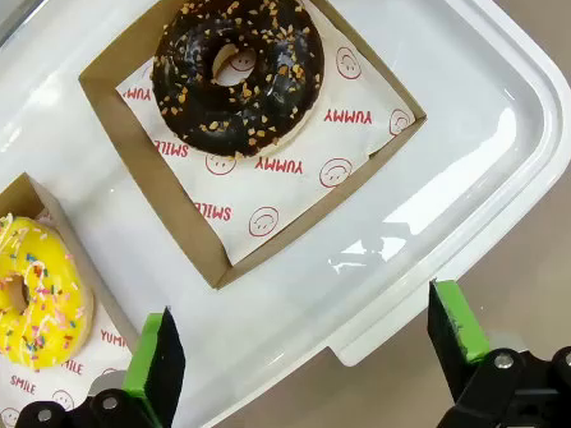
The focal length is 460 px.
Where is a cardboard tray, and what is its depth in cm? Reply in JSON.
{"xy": [133, 49], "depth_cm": 25.2}
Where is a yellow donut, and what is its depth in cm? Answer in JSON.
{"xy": [33, 304], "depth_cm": 22.4}
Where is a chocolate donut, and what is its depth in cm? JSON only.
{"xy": [240, 119], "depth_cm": 21.8}
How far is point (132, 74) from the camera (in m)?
0.267
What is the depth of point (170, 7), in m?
0.243
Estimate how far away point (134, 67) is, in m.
0.264
